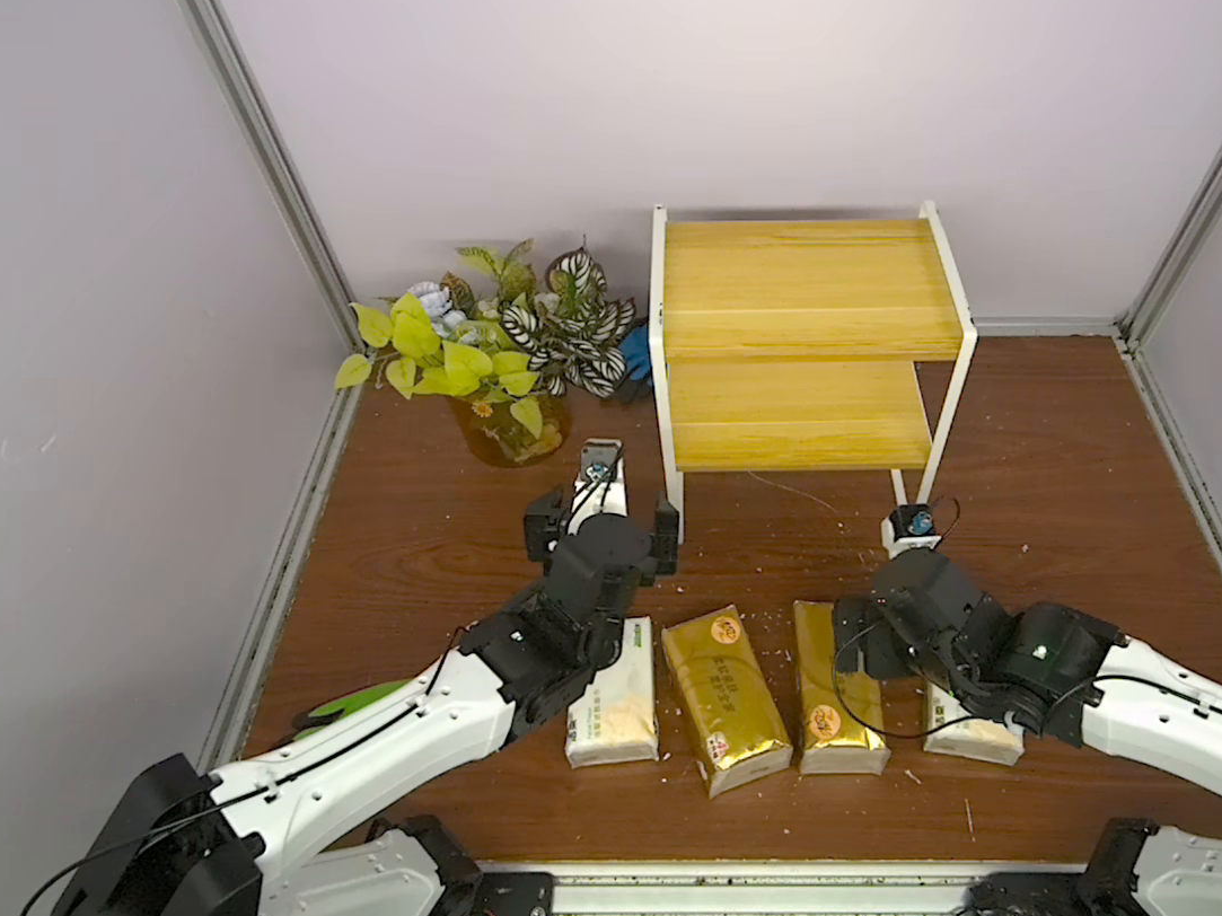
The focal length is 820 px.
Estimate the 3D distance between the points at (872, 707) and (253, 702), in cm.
67.2
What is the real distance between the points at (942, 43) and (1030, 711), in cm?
79.9
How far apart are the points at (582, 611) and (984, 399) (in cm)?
75.4
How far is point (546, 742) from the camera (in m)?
0.861
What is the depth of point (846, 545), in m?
1.003
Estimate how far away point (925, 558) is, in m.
0.592
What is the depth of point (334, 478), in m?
1.091
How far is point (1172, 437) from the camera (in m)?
1.162
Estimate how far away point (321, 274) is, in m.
1.153
